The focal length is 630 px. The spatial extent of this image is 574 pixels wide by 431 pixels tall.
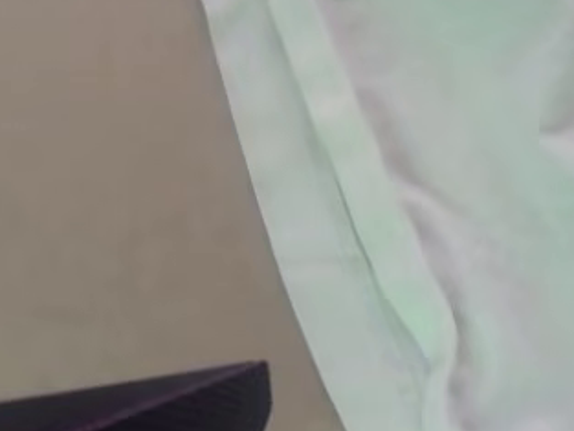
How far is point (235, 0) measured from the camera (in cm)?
23.1

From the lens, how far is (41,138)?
0.230m

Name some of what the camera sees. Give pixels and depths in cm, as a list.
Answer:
- shirt [481, 81]: 22.1 cm

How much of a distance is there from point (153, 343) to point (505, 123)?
0.488 feet

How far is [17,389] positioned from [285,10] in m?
0.174

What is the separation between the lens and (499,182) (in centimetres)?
21.5

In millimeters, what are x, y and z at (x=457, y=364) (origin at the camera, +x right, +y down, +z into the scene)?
(58, 52, 208)

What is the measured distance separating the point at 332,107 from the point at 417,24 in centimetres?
4.5

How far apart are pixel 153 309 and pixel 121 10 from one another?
4.48 inches

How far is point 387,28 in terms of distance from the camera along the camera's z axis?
0.226m

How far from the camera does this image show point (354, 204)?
0.218 meters

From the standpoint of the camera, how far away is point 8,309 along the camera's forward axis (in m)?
0.223

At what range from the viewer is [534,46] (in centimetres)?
22.1

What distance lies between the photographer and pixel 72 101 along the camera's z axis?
0.757 ft

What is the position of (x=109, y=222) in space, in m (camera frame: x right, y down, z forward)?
(-0.065, 0.003, 0.224)
